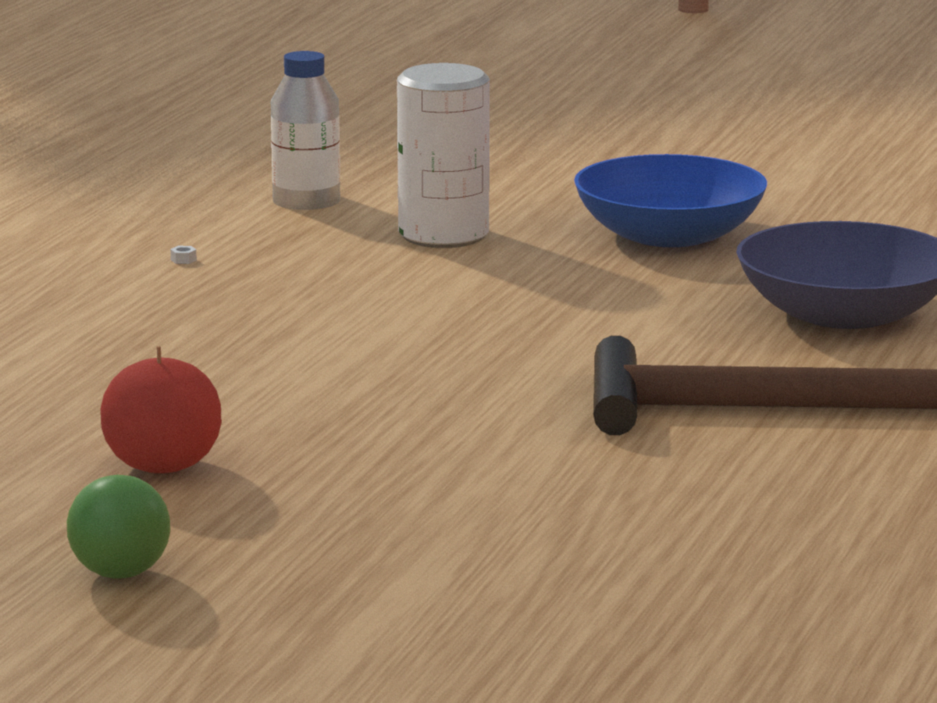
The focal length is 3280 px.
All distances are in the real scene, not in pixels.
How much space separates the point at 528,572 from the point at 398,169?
615mm

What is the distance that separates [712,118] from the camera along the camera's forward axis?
268.6 cm

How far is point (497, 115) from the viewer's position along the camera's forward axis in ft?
8.84

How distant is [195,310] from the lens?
2.23m

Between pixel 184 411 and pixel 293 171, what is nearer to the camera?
pixel 184 411

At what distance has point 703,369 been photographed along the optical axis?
6.703ft

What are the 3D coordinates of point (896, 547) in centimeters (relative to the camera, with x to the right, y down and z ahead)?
(24.0, 11.0, 184.1)

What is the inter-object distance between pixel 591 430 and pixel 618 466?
0.206 ft

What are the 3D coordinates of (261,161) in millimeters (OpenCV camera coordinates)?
(-162, -149, 2568)

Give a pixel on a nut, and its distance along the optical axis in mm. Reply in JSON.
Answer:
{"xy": [183, 255], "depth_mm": 2321}

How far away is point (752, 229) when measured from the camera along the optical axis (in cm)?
240.1

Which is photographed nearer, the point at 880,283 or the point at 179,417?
the point at 179,417

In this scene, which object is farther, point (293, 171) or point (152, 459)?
point (293, 171)

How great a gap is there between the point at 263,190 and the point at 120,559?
759mm

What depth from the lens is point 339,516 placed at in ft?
6.18

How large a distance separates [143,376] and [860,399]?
45.0 cm

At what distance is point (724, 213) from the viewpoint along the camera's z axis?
2.32 meters

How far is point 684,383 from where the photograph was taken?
2038mm

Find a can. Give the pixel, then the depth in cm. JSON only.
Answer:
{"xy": [443, 155], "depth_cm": 233.1}
